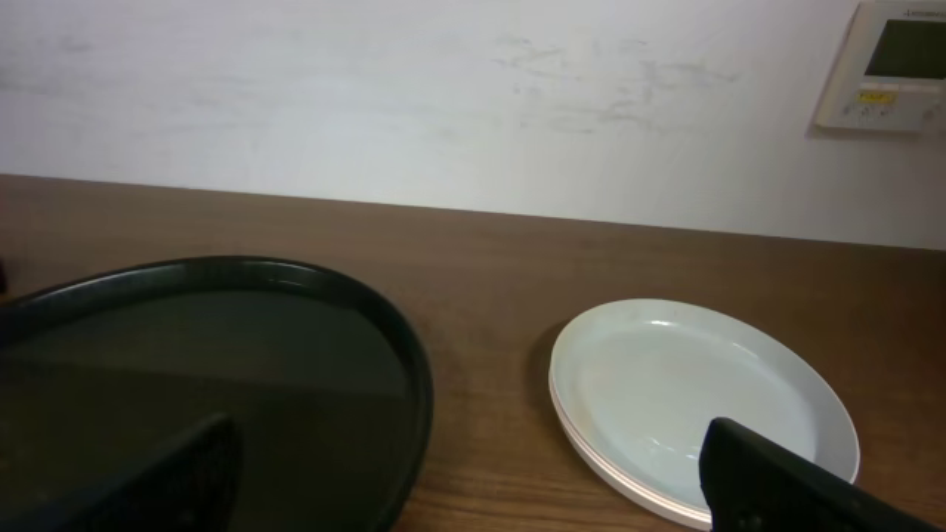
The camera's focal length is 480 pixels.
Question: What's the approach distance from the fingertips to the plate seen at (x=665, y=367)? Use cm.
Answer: 22.8 cm

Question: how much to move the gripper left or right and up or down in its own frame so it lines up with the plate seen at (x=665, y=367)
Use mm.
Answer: Right: 149 mm, then down: 151 mm

